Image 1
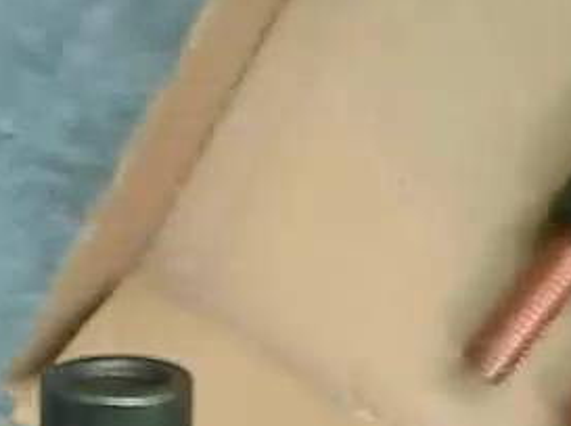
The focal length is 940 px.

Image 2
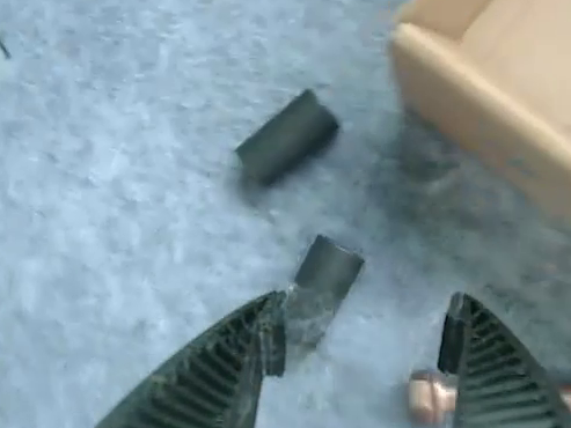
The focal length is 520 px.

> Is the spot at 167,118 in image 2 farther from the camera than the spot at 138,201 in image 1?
yes
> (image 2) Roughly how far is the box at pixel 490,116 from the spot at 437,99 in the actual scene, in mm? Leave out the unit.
25
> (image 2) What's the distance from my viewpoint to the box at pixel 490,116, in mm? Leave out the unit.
124
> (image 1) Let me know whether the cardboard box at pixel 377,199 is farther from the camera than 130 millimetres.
yes
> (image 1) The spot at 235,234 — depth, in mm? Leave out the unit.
179
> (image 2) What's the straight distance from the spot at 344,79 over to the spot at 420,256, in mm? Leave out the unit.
69
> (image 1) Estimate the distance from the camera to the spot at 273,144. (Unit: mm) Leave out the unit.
179
